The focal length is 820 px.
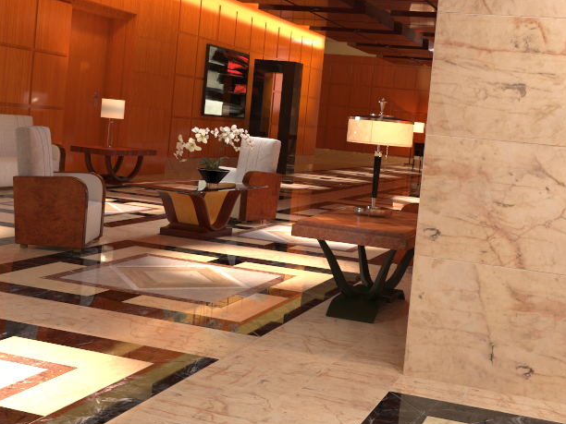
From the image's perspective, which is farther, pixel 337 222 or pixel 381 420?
pixel 337 222

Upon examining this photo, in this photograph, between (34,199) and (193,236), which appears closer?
(34,199)

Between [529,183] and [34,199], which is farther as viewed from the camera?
[34,199]

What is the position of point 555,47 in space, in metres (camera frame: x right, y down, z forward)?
(1.27, -0.77, 3.69)

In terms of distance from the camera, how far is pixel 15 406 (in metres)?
3.34

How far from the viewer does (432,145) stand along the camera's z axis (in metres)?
3.94

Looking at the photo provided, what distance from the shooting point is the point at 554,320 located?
3791mm

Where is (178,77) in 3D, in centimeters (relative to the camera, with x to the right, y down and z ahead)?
(-197, -257, 1566)

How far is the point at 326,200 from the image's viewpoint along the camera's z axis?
41.8ft

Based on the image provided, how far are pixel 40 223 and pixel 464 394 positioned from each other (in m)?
4.00

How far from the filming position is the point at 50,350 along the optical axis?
4.10m

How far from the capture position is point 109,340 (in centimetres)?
434

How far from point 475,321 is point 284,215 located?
6509mm

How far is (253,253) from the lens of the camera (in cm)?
734

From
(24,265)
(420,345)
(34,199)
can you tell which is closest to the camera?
(420,345)

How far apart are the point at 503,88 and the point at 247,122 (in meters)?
15.3

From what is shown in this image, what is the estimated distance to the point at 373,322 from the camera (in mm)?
5092

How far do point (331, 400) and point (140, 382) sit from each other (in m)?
0.84

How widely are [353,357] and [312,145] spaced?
18.9 meters

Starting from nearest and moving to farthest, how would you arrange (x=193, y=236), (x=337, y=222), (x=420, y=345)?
(x=420, y=345) < (x=337, y=222) < (x=193, y=236)

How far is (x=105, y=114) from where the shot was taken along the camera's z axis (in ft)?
40.8

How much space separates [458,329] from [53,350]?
77.0 inches

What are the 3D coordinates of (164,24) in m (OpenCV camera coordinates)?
(-2.11, -3.34, 14.63)
